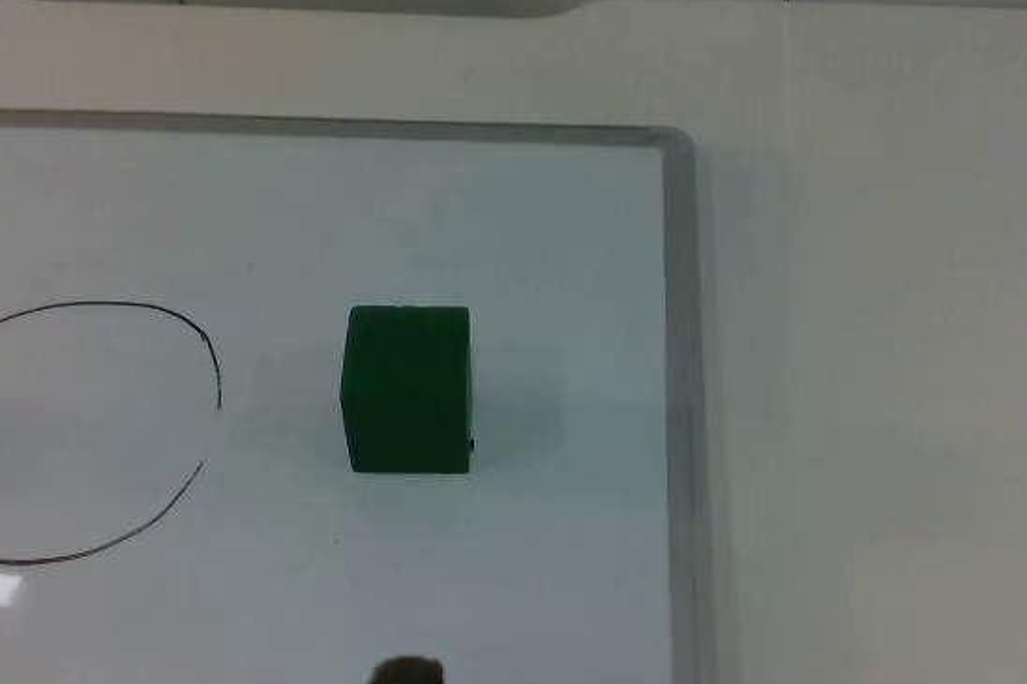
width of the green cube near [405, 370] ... 4.9 centimetres
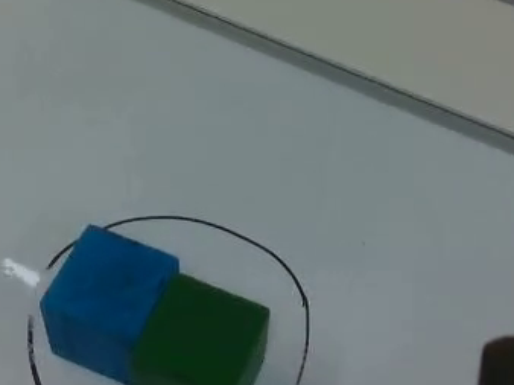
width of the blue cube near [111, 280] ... 4.7 centimetres
